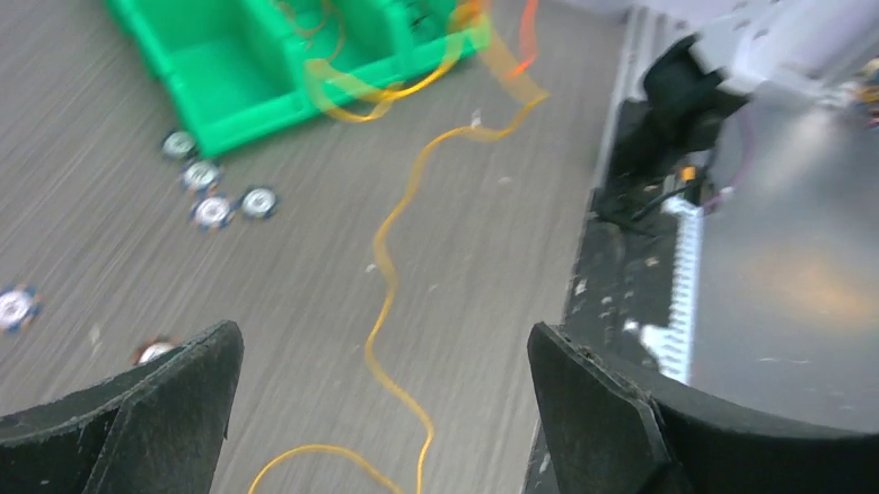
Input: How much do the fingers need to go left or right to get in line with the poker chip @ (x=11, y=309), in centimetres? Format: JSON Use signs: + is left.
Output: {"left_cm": 31.6}
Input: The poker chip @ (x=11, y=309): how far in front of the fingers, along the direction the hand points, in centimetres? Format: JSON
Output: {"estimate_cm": 15.0}
